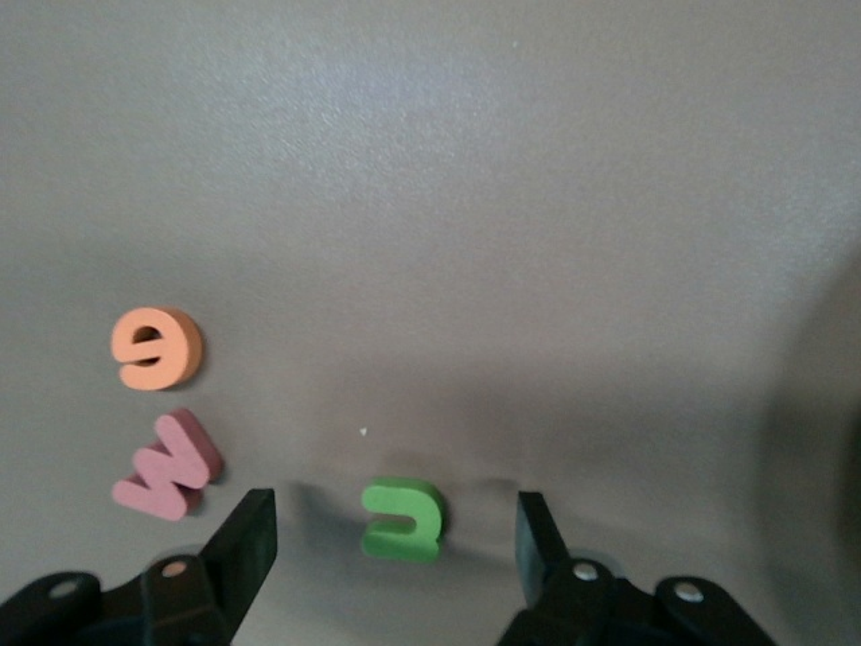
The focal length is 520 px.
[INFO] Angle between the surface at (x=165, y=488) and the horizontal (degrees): 2
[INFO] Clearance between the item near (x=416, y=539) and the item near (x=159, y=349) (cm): 6.4
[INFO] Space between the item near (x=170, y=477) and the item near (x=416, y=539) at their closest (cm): 4.7
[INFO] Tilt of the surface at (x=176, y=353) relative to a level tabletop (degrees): 5
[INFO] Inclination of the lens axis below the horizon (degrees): 81
